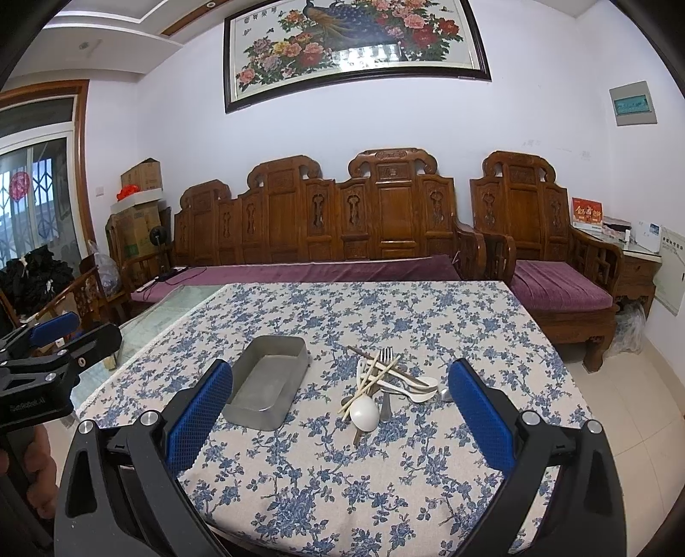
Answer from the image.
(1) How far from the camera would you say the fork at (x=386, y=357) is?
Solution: It's roughly 53.1 cm from the lens.
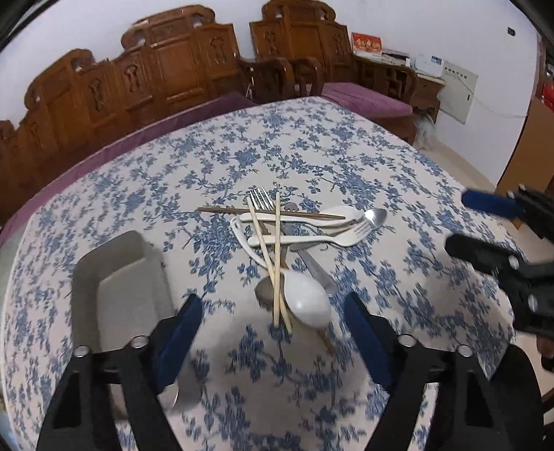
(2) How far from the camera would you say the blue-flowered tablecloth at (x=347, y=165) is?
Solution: It's roughly 38.3 cm from the lens.
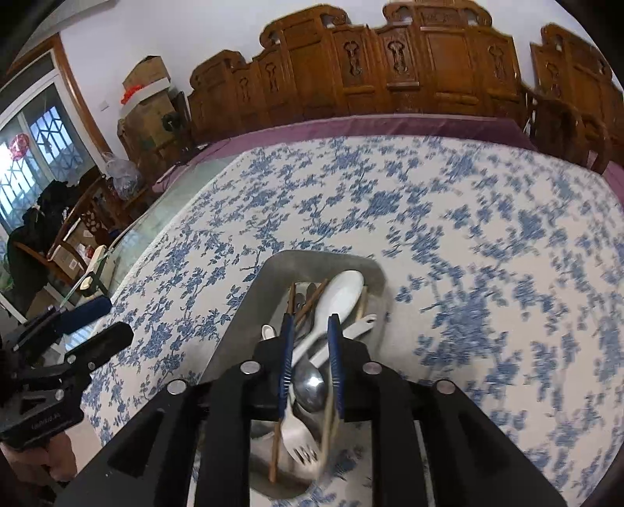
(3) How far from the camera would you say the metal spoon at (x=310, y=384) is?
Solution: It's roughly 18.3 cm from the lens.
